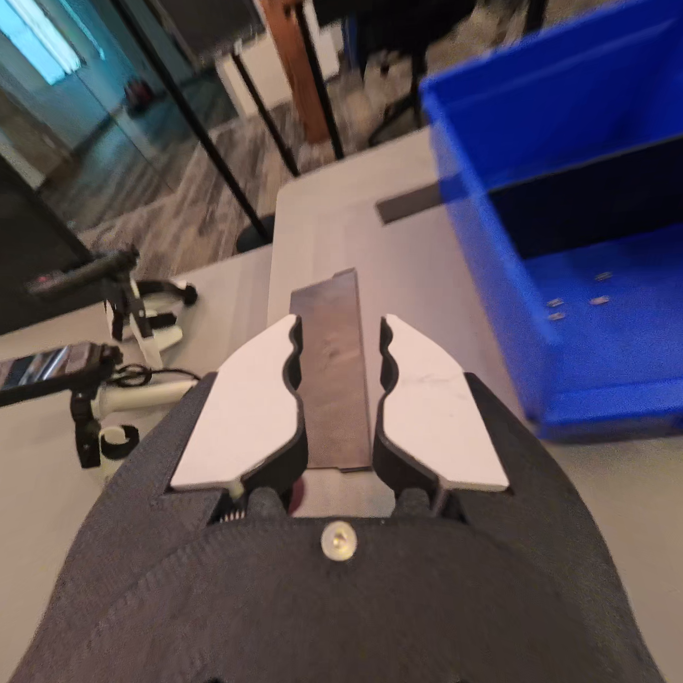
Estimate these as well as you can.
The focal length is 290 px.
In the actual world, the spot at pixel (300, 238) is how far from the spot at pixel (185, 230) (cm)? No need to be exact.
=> About 232 cm
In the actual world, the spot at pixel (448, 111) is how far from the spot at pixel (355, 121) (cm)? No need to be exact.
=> About 259 cm
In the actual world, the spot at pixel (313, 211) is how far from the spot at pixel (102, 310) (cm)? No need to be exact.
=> About 52 cm
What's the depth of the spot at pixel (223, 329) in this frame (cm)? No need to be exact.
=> About 45 cm
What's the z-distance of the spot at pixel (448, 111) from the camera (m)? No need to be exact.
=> About 0.27 m
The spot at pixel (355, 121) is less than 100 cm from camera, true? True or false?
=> False
